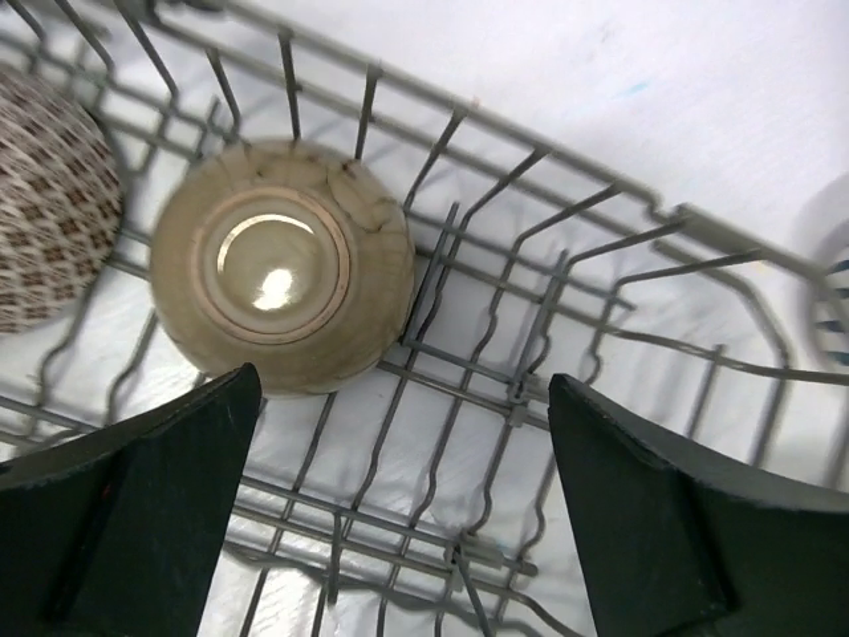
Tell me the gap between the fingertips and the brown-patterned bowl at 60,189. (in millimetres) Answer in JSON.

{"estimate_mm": 150}

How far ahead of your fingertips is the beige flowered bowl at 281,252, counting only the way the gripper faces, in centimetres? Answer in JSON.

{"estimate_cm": 4.7}

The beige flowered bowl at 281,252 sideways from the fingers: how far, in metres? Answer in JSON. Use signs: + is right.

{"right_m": -0.042}

